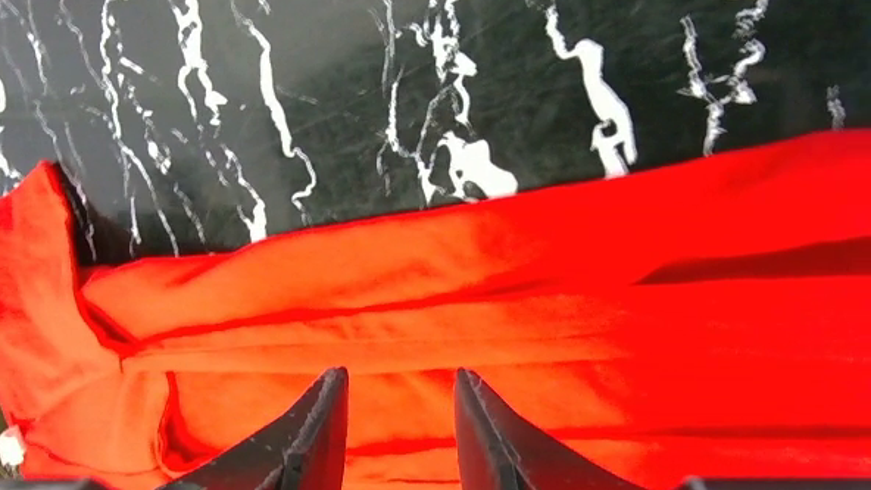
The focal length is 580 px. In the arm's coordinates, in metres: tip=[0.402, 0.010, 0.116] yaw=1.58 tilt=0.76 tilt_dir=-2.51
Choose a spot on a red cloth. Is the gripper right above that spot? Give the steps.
Red cloth: at (670, 317)
Spot straight below the gripper: (515, 296)
Gap right in the picture ≈ 0.057 m
Gap up in the picture ≈ 0.000 m
Picture right, in the arm's axes = (cos(yaw), sin(yaw)) = (cos(1.58), sin(1.58)) = (-0.009, 1.000)
Picture up, in the arm's axes = (-sin(yaw), cos(yaw)) = (-1.000, -0.009)
Move = gap right × picture right + gap up × picture up = 0.057 × (-0.009, 1.000) + 0.000 × (-1.000, -0.009) = (-0.001, 0.057) m
Goal = tip + move = (0.402, 0.010) + (-0.001, 0.057) = (0.401, 0.067) m
Distance to move = √((-0.001)² + 0.057²) = 0.057 m
Lined up (within 0.02 m)? 0.057 ≥ 0.02, so no
